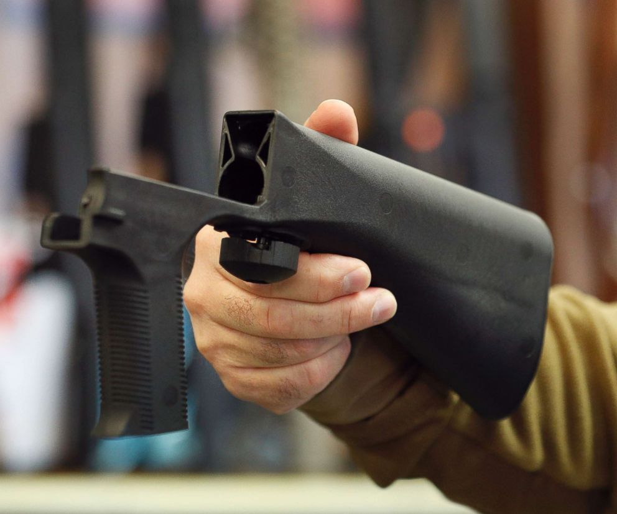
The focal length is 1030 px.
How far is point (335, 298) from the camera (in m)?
0.562
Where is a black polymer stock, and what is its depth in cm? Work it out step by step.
Location: (283, 215)
Edges: (45, 245), (548, 268)
Size in the image = √((548 − 45)² + (268 − 245)²) = 504 px
Real size ≈ 26.0 cm
Distance = focal length × real size / size in the image = 1030 × 26.0 / 504 = 53.1 cm
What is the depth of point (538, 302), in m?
0.659
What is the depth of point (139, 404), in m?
0.483
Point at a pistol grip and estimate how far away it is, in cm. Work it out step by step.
Location: (140, 353)
Edges: (137, 275), (143, 434)
Size in the image = √((143 − 137)² + (434 − 275)²) = 159 px
Real size ≈ 7.5 cm
Distance = focal length × real size / size in the image = 1030 × 7.5 / 159 = 48.6 cm
